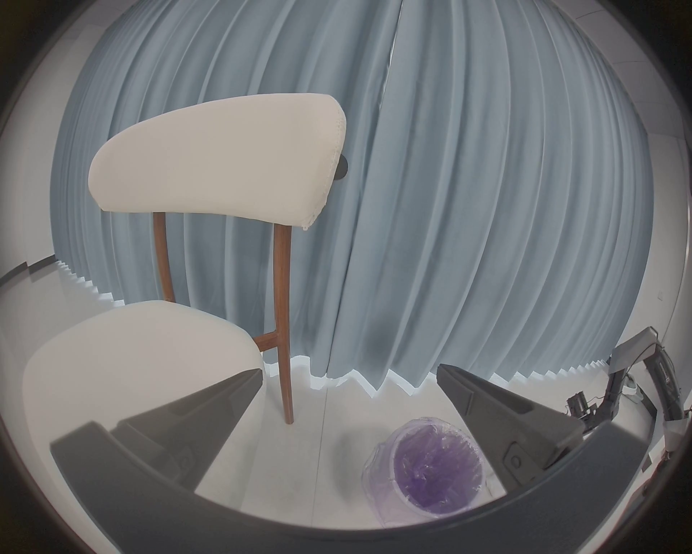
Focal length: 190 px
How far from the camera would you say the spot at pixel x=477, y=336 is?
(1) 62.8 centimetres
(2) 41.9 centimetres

1

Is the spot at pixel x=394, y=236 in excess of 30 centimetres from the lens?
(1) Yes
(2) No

1

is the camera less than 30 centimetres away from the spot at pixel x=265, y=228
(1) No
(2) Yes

1

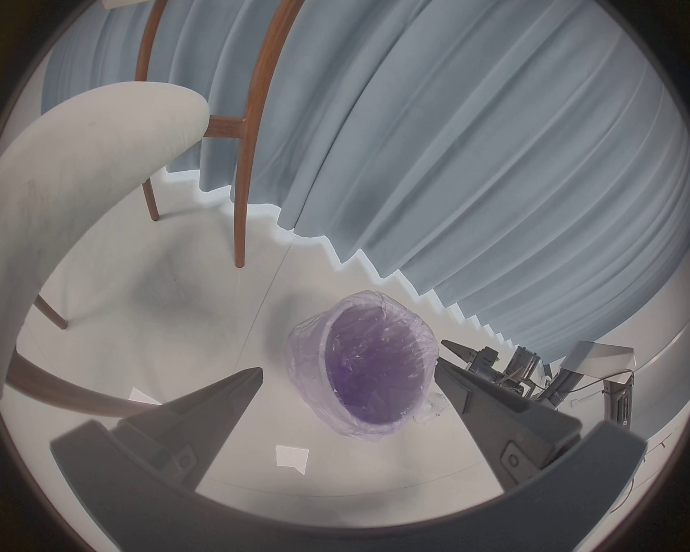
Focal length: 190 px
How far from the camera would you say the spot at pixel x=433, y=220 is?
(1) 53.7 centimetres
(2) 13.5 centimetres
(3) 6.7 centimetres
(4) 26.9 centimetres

1

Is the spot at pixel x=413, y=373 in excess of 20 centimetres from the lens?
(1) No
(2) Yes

2

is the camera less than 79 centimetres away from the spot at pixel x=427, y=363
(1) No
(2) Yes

2

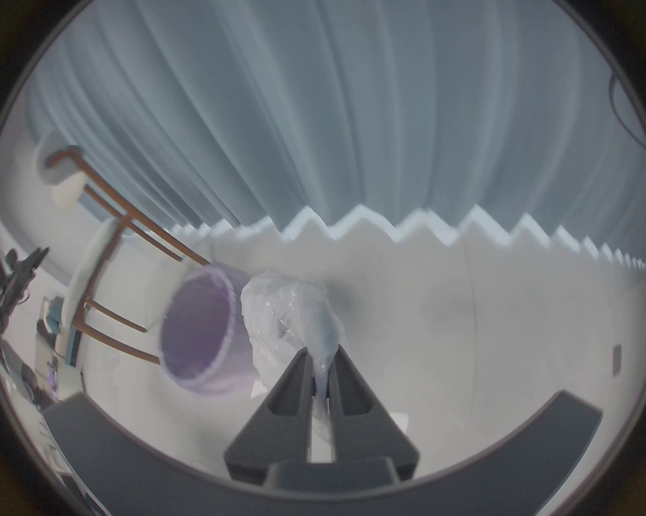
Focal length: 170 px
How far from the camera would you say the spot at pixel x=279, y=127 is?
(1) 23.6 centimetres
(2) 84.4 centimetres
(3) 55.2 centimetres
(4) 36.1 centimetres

4

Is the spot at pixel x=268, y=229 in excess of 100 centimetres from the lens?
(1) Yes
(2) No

2

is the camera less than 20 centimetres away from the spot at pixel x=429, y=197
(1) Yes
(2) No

2

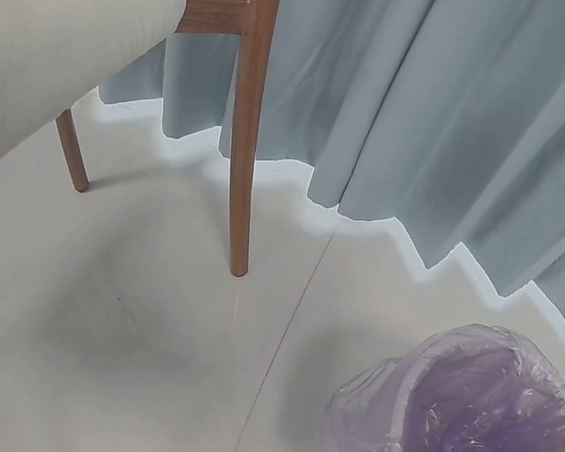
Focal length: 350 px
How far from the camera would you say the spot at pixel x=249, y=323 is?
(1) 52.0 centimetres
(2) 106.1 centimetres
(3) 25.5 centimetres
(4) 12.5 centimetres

1

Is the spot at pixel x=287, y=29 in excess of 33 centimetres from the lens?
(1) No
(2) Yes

2

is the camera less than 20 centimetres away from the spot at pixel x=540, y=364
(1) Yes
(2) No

2

